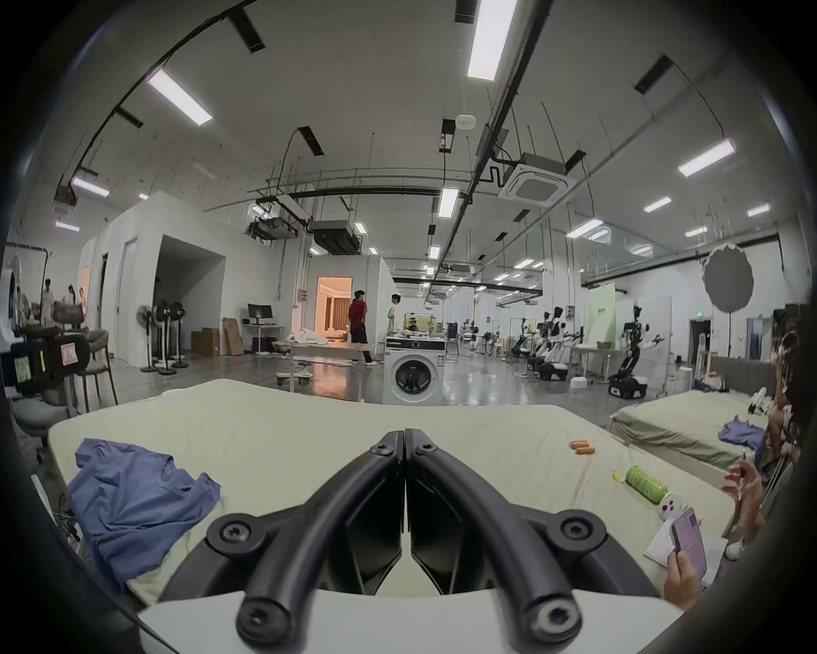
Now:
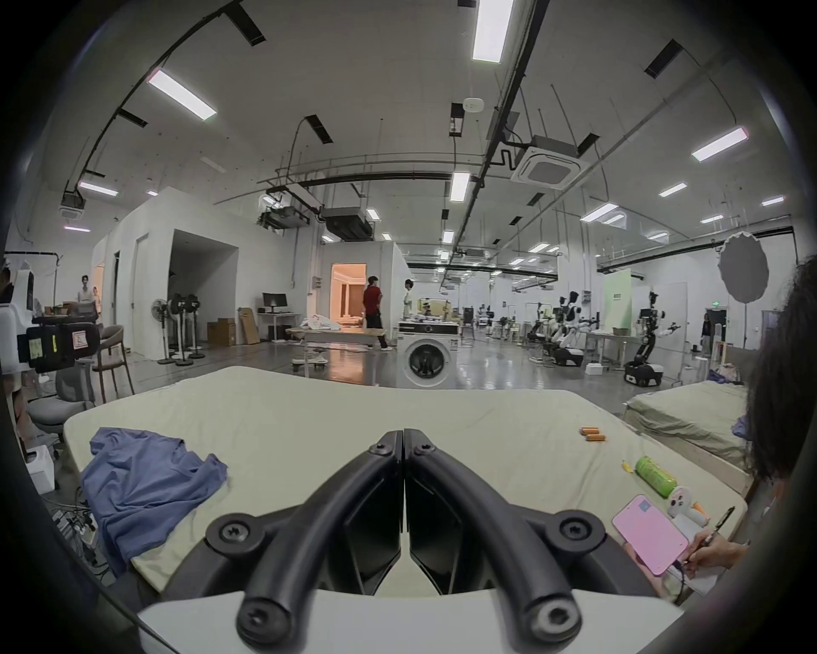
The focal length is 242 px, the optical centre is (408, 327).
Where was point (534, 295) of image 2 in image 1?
[518, 310]
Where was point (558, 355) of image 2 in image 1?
[542, 369]
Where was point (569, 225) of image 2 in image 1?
[554, 240]
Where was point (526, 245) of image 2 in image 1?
[511, 261]
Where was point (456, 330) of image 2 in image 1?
[443, 346]
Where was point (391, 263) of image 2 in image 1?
[377, 277]
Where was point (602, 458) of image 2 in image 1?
[593, 470]
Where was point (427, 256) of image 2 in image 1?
[412, 270]
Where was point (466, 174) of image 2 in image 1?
[455, 190]
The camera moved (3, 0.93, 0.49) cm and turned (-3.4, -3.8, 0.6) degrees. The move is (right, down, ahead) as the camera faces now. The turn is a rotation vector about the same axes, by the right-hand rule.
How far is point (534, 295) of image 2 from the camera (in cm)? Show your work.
Same point in image 1: (518, 310)
Lens distortion: too large to triangulate
Estimated depth ≈ 791.9 cm
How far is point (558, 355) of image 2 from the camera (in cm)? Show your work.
Same point in image 1: (542, 369)
Lens distortion: too large to triangulate
Estimated depth ≈ 432.5 cm
